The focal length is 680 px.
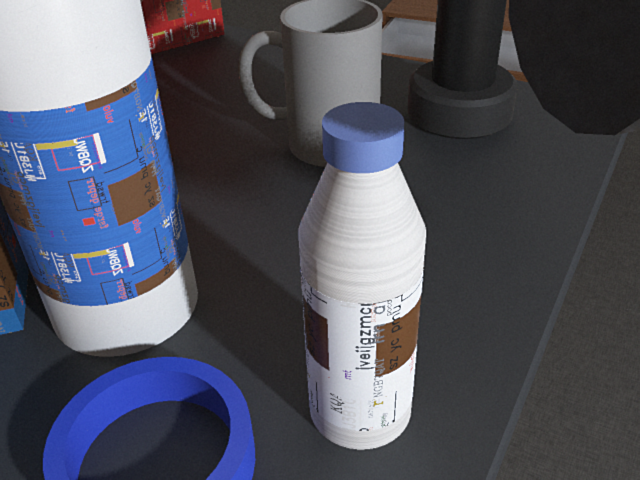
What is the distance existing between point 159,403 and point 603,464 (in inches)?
47.41

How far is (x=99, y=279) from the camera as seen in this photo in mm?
348

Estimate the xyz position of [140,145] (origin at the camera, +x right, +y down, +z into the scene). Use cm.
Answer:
(-8.5, -4.5, 32.3)

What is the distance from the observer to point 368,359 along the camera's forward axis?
0.953ft

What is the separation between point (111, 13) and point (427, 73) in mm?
344

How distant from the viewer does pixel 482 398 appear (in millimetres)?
354

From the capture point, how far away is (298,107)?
510 mm

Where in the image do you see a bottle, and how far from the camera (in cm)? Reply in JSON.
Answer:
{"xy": [361, 280], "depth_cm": 26.2}

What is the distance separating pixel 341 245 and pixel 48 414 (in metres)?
0.199

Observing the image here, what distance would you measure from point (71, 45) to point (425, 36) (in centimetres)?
185.1

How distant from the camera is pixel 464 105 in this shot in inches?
21.04

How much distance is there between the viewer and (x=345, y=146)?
239 mm

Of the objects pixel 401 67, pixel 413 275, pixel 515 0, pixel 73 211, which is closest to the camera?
pixel 515 0

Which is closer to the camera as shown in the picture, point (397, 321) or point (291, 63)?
point (397, 321)

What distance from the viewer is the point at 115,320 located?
36.8 centimetres

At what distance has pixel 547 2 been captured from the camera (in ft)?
0.595

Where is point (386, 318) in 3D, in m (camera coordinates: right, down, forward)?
(0.027, 0.032, 0.277)

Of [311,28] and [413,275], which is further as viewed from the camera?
[311,28]
